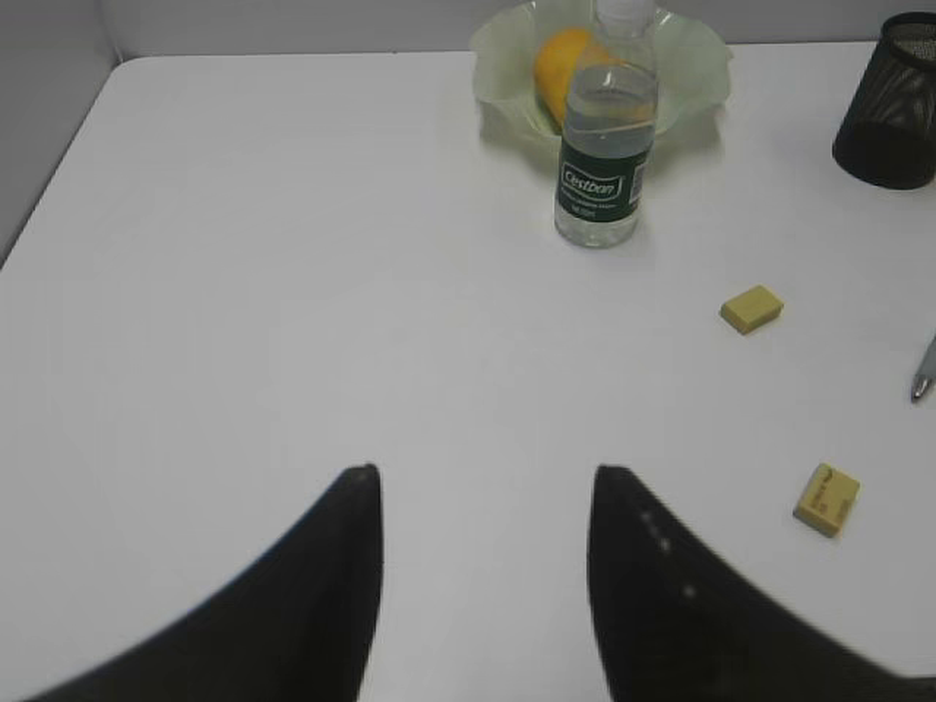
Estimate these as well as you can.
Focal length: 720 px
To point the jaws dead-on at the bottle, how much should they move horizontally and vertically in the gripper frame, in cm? right: 8.1 cm, then up: 2.9 cm
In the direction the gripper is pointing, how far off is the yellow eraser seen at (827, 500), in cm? 21.0 cm
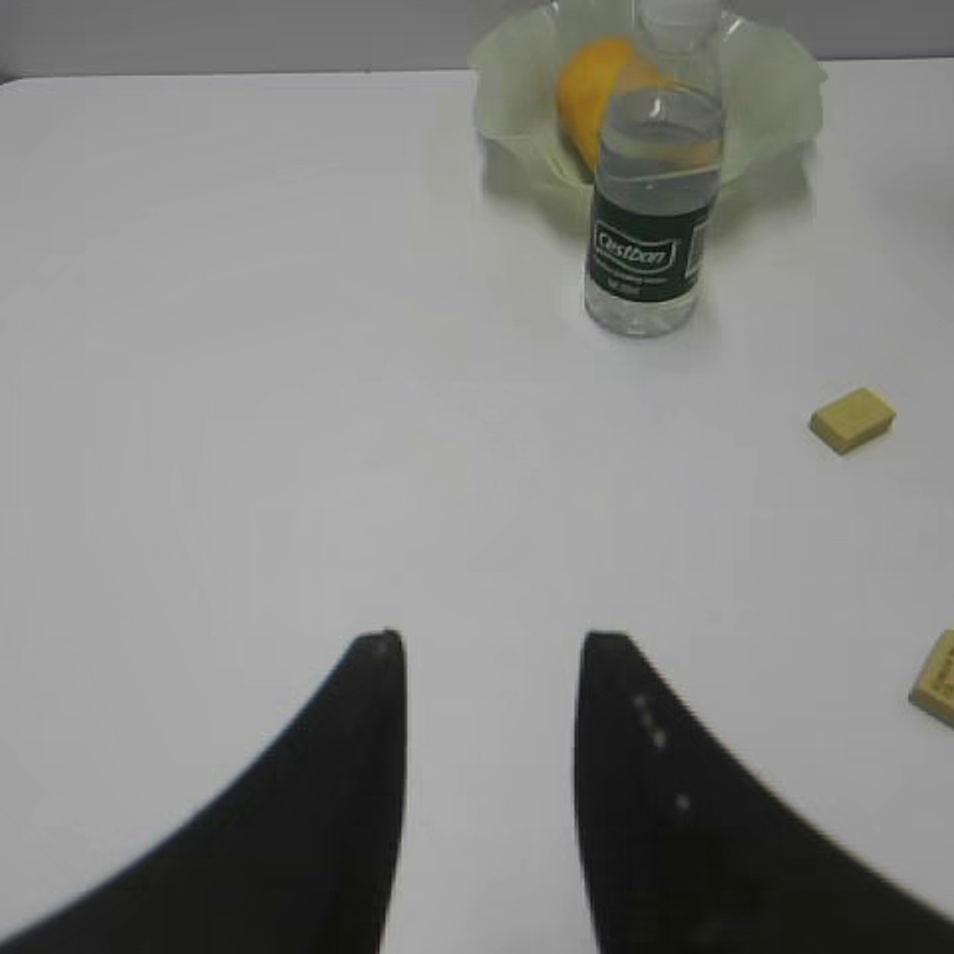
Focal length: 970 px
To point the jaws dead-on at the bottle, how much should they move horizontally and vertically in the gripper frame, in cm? right: 8.1 cm, then up: 5.1 cm
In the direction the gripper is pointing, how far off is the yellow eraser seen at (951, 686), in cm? 20.8 cm
